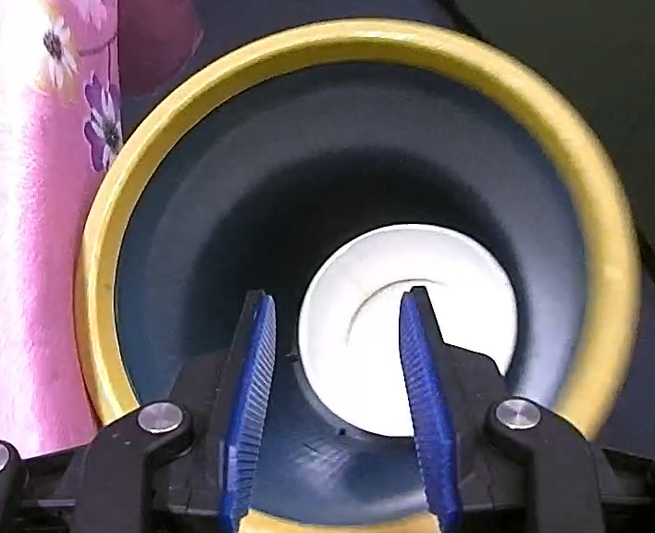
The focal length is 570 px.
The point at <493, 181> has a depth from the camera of 9 inches.
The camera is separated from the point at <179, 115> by 9 inches.
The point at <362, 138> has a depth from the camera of 10 inches.
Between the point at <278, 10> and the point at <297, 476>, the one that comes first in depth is the point at <297, 476>.
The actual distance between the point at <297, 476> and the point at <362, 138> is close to 6 inches.
